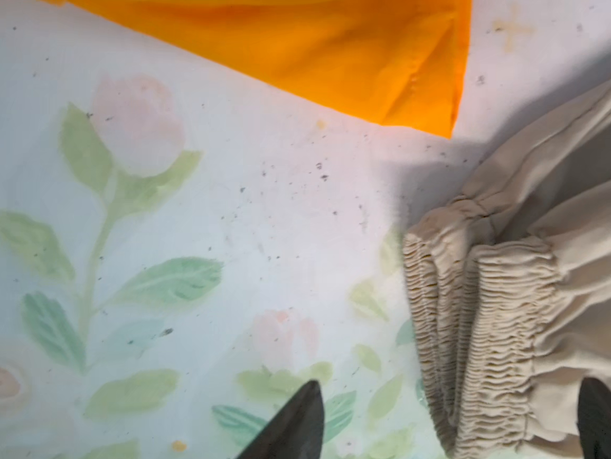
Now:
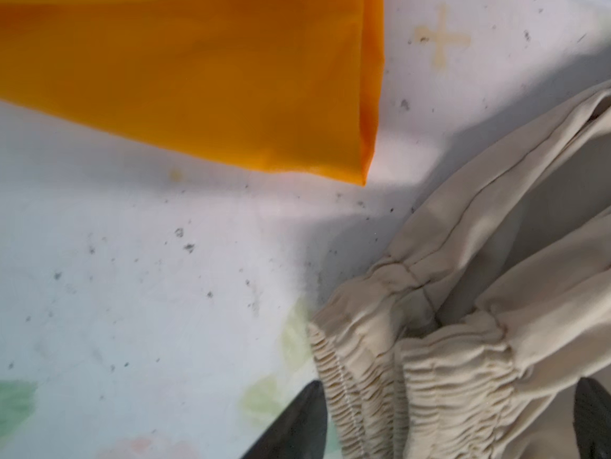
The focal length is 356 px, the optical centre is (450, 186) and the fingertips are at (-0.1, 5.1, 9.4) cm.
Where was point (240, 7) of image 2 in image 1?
[375, 6]
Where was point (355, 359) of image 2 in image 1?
[441, 259]
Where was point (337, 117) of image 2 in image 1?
[435, 88]
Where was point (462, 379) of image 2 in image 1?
[519, 274]
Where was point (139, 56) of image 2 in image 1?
[310, 39]
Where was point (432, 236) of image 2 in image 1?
[496, 180]
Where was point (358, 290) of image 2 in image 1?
[443, 214]
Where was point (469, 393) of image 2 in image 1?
[523, 284]
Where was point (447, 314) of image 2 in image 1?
[507, 237]
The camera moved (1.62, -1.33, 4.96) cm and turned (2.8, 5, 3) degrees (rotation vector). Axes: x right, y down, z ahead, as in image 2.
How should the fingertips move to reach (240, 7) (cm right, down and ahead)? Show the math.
In image 1: (375, 6)
Lens distortion: small
Corrected for the turn = (375, 6) rotated by (-2.8, -5, -3) degrees = (335, 28)
Disparity in x = 335 − 240 = 95 px
Pixels from centre = 335 − 450 = -115 px
Depth = (focal length × move right − pixels from centre × move ahead) ÷ disparity = (356 × 1.62 − (-115) × 4.96) ÷ 95 = (576.72 − (-570.4)) ÷ 95 = 1147.12 ÷ 95 = 12.1 cm
Right of the camera ≈ -7.1 cm
Down from the camera ≈ -5.7 cm
Offset = (right, down, depth) − fingertips = (-7.1, -5.7, 12.1) − (-0.1, 5.1, 9.4) = (-7.0, -10.8, 2.7) cm
Would closing now pinch that exact spot? no
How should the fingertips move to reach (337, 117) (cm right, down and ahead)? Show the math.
In image 1: (435, 88)
Lens distortion: small
Corrected for the turn = (435, 88) rotated by (-2.8, -5, -3) degrees = (399, 107)
Disparity in x = 399 − 337 = 62 px
Pixels from centre = 399 − 450 = -51 px
Depth = (focal length × move right − pixels from centre × move ahead) ÷ disparity = (356 × 1.62 − (-51) × 4.96) ÷ 62 = (576.72 − (-252.96)) ÷ 62 = 829.68 ÷ 62 = 13.4 cm
Right of the camera ≈ -4.2 cm
Down from the camera ≈ -2.4 cm
Offset = (right, down, depth) − fingertips = (-4.2, -2.4, 13.4) − (-0.1, 5.1, 9.4) = (-4.1, -7.5, 4.0) cm
Would closing now pinch that exact spot? no
